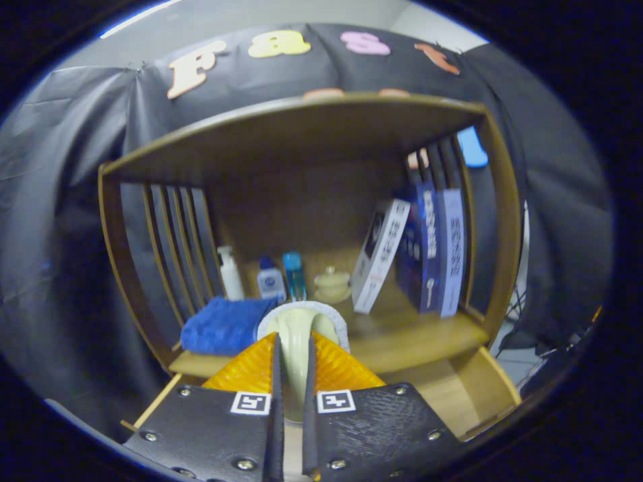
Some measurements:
Query: Which would the camera see as farther away: the white pump bottle seen at [230, 271] or the white book seen at [379, 258]? Return JSON.
Result: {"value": "white pump bottle"}
Query: Which would the camera see as farther away: the wooden hutch seen at [291, 125] or the small cream lidded jar seen at [333, 284]? Return JSON.
Result: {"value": "small cream lidded jar"}
Query: Which would the camera see as farther away: pixel [279, 288] or the folded blue cloth seen at [224, 326]? Return JSON.
Result: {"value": "pixel [279, 288]"}
Query: Which would the camera see as farther away: the blue cap seen at [266, 264] or the wooden tabletop seen at [400, 332]? Return JSON.
Result: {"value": "blue cap"}
Query: Which would the camera see as farther away: the slim blue bottle seen at [296, 275] or pixel [448, 179]? Return JSON.
Result: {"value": "slim blue bottle seen at [296, 275]"}
Query: Which would the camera see as farther away: pixel [170, 331] or pixel [175, 311]? Return JSON.
Result: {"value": "pixel [170, 331]"}
Query: How far is pixel [402, 147] from pixel [118, 319]? I need it in m. No need to be exact. Return JSON.
Result: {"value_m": 1.00}
